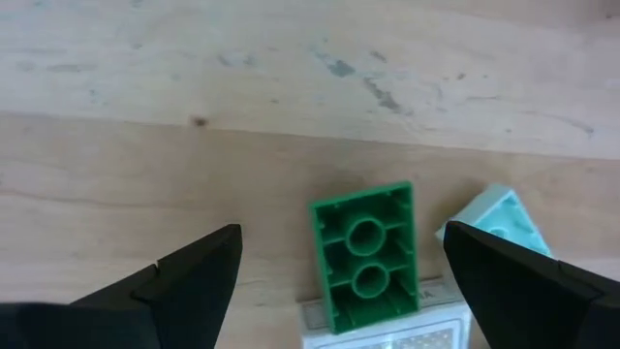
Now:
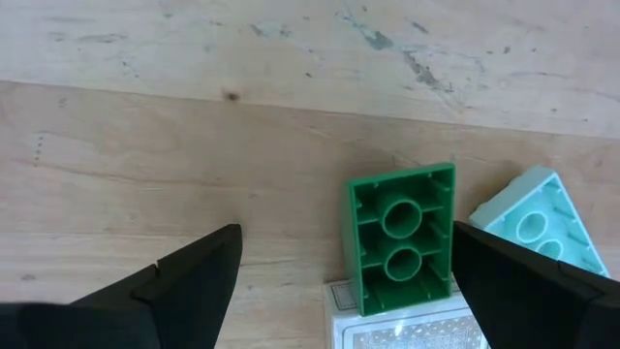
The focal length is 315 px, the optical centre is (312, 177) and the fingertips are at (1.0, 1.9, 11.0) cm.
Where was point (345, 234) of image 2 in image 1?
[313, 253]
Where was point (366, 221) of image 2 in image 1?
[332, 241]
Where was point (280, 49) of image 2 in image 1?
[246, 78]
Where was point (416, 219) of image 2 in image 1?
[379, 236]
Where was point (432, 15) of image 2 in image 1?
[390, 45]
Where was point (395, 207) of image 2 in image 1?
[358, 226]
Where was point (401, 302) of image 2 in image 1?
[371, 319]
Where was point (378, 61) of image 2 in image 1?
[340, 87]
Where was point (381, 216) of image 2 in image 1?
[345, 235]
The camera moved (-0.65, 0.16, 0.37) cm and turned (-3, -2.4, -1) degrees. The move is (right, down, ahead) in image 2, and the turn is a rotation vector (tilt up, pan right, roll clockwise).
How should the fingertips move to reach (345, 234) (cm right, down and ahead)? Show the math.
Same point in image 1: (313, 253)
Lens distortion: small
Without the rotation = (313, 253) rotated by (3, 2.4, 1) degrees = (325, 236)
Parallax in x = 325 - 345 = -20 px
Pixels from centre = 325 - 312 = 13 px
Depth = (focal length * move right - pixels from centre * move ahead) / parallax = (315 * (-0.65) - 13 * 0.37) / (-20) = (-204.75 - 4.81) / (-20) = -209.56 / (-20) = 10.5 cm
Right of the camera = (x - centre x) * depth / focal length = (345 - 312) * 10.5 / 315 = 1.1 cm
Down from the camera = (y - centre y) * depth / focal length = (234 - 177) * 10.5 / 315 = 1.9 cm
From the fingertips = (right, down, depth) - fingertips = (1.1, 1.9, 10.5) - (1.0, 1.9, 11.0) = (0.1, 0.0, -0.5) cm
Would the fingertips close on that exact spot? yes
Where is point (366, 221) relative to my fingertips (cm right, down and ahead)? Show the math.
Same point in image 1: (332, 241)
Lens distortion: small
Without the rotation = (332, 241) rotated by (3, 2.4, 1) degrees = (344, 225)
Parallax in x = 344 - 366 = -22 px
Pixels from centre = 344 - 312 = 32 px
Depth = (focal length * move right - pixels from centre * move ahead) / parallax = (315 * (-0.65) - 32 * 0.37) / (-22) = (-204.75 - 11.84) / (-22) = -216.59 / (-22) = 9.8 cm
Right of the camera = (x - centre x) * depth / focal length = (366 - 312) * 9.8 / 315 = 1.7 cm
Down from the camera = (y - centre y) * depth / focal length = (221 - 177) * 9.8 / 315 = 1.4 cm
From the fingertips = (right, down, depth) - fingertips = (1.7, 1.4, 9.8) - (1.0, 1.9, 11.0) = (0.7, -0.5, -1.2) cm
Would the fingertips close on that exact spot? yes
